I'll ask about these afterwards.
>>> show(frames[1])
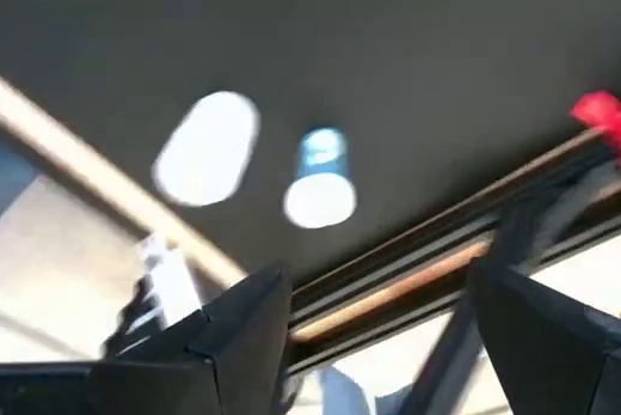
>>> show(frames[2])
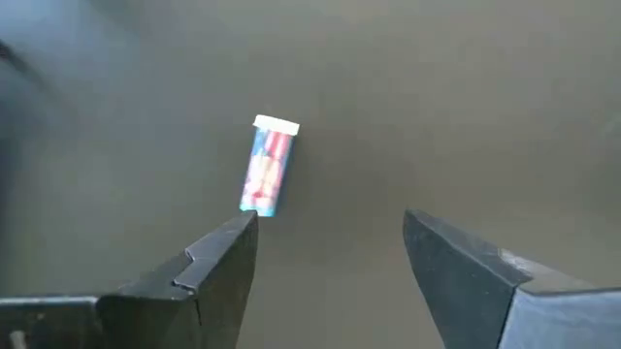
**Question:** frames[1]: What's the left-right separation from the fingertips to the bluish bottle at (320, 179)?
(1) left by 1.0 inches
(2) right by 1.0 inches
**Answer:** 1

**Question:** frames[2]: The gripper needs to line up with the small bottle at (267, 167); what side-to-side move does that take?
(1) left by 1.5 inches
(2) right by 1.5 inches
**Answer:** 1

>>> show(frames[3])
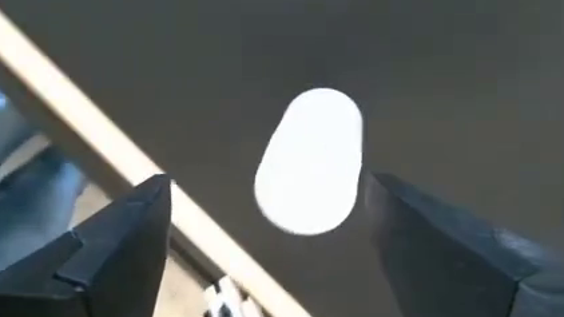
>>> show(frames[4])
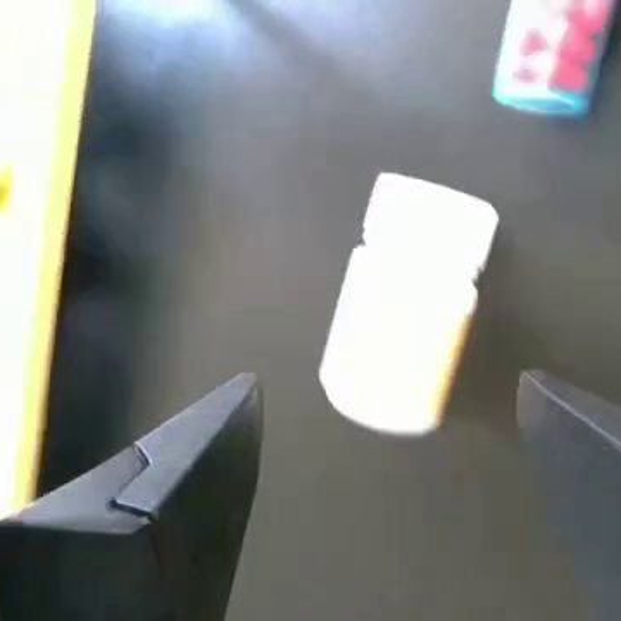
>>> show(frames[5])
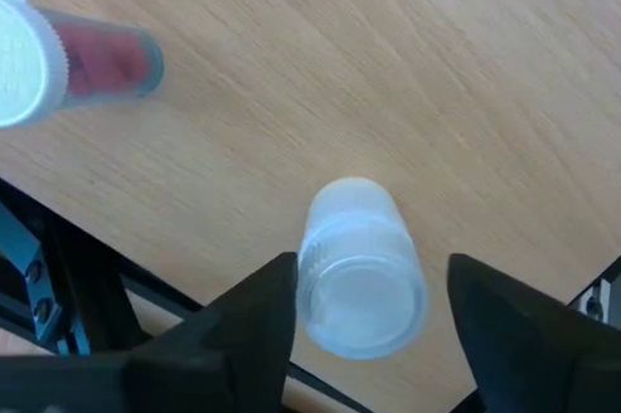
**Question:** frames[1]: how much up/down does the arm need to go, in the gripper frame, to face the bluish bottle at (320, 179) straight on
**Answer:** up by 0.3 inches

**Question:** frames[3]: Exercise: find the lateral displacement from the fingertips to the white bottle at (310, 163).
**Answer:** right by 0.5 inches

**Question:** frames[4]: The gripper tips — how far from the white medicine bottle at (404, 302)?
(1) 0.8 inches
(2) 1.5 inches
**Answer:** 2

